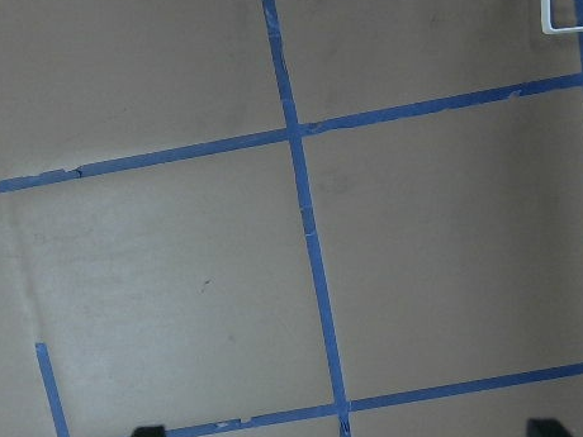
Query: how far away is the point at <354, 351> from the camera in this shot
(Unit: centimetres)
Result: 50.2 cm
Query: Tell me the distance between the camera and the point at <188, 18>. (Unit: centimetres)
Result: 46.8 cm
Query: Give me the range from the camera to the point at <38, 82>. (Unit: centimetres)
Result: 47.9 cm
